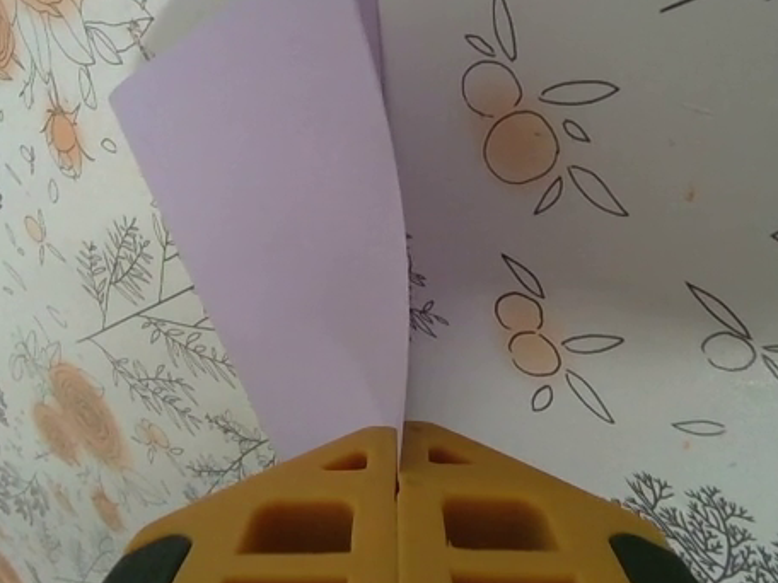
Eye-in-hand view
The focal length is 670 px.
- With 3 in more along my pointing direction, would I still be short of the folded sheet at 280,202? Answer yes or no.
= No.
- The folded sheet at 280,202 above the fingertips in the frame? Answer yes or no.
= Yes.
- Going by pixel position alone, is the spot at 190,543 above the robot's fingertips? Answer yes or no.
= No.
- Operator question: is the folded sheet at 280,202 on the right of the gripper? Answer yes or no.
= No.
